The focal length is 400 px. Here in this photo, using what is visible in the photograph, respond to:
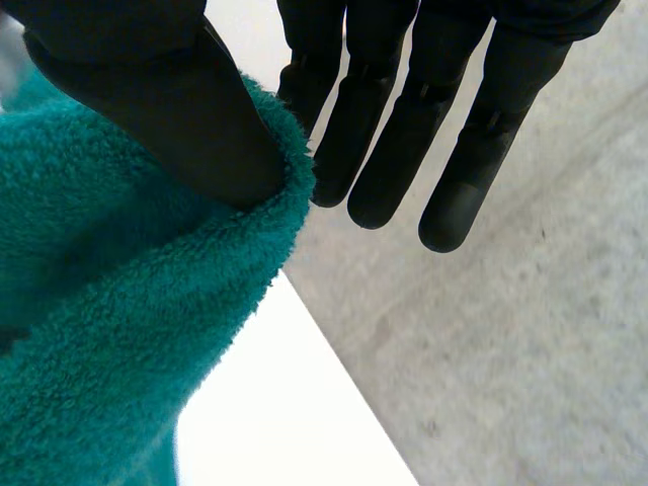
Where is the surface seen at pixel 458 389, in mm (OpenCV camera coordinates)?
(231, 251, 666)

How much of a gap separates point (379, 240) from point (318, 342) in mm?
232

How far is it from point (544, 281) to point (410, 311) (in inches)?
8.92

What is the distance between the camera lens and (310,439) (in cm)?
49.6

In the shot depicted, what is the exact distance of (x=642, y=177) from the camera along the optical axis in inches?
24.36

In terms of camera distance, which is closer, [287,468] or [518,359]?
[287,468]

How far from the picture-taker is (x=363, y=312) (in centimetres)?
77.6

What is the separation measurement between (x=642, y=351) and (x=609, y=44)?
51.8cm

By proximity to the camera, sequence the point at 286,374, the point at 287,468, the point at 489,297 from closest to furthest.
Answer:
the point at 287,468, the point at 286,374, the point at 489,297

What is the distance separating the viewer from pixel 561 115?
69.5cm

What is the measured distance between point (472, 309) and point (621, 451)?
0.890 ft

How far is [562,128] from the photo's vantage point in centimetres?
69.0

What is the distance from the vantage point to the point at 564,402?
59.5 centimetres

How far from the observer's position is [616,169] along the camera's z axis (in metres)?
0.637

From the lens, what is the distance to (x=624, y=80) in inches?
26.15

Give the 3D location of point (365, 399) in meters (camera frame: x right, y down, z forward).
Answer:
(0.082, 0.294, 0.732)

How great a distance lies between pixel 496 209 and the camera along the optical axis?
0.709 m

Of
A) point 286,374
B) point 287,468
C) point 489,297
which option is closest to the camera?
point 287,468

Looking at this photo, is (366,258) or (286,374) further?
(366,258)

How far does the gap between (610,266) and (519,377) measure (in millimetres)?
220

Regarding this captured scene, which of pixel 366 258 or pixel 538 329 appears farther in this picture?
pixel 366 258

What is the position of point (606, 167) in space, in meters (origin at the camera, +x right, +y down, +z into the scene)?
(0.467, -0.118, 0.644)

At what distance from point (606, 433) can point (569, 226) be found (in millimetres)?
311
